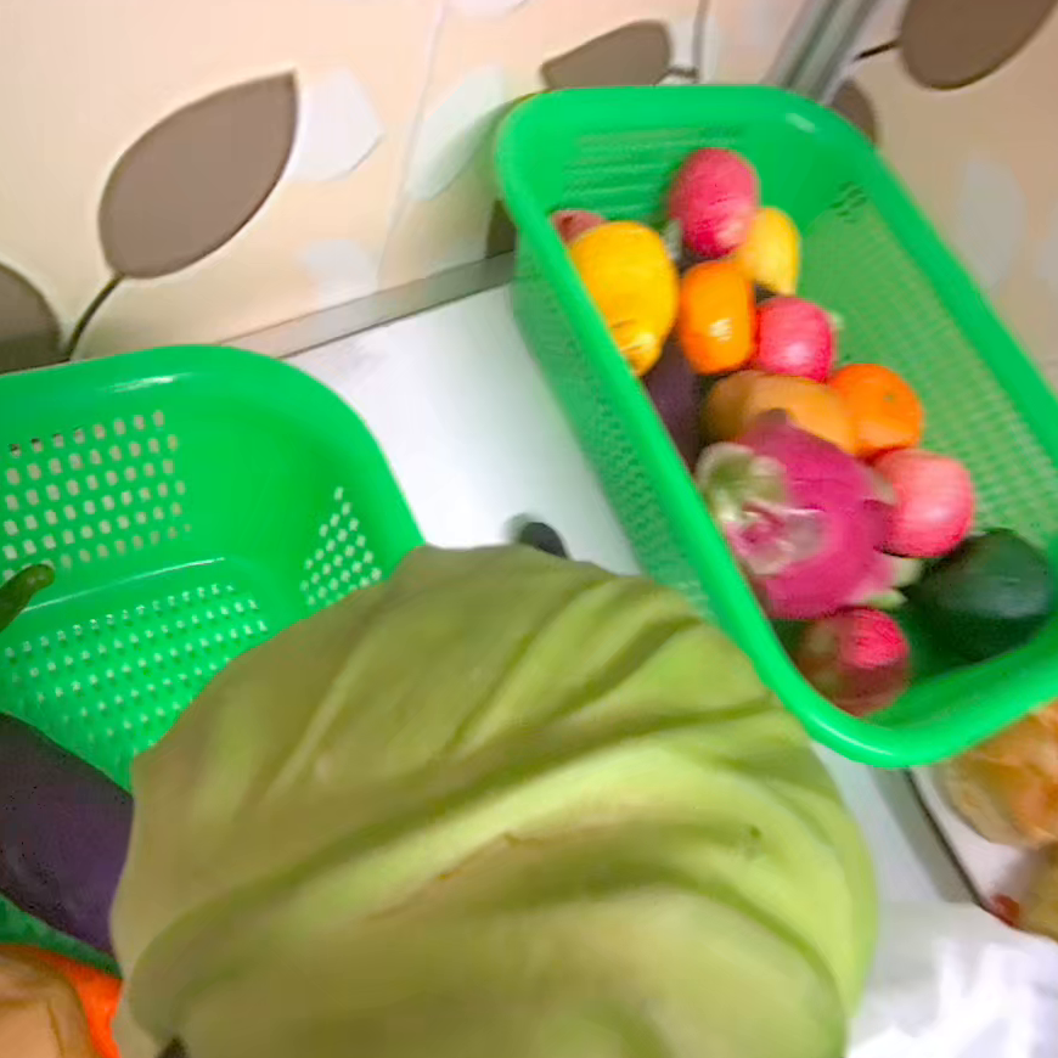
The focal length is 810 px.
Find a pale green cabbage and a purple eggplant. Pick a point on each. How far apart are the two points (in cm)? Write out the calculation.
Pale green cabbage: pixel (499, 895), depth ≈ 7.5 cm
Purple eggplant: pixel (29, 814), depth ≈ 27.8 cm
Difference in the image plane ≈ 16.6 cm
Depth difference = 27.8 - 7.5 = 20.3 cm
Total distance = √(difference in the image plane² + depth difference²) = √(16.6² + 20.3²) = 26.2 cm
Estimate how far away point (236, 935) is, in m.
0.076
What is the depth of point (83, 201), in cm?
34.7
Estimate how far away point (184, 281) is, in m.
0.409
